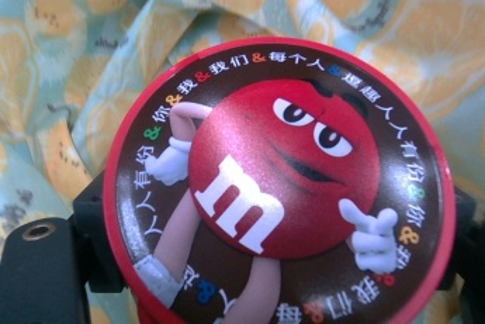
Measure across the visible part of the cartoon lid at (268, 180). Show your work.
Physical size ≈ 7.6 cm
Opposite edges: (106, 180), (450, 180)
Apparent size = 450 − 106 = 344 px
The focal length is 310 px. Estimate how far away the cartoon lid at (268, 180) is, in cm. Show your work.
Depth = focal length × physical size / apparent size = 310 × 7.6 / 344 = 6.8 cm
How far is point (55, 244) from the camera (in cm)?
6.1
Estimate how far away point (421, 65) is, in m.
0.10
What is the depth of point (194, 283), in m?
0.06
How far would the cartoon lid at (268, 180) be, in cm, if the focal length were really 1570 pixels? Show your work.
Depth = focal length × physical size / apparent size = 1570 × 7.6 / 344 = 34.7 cm
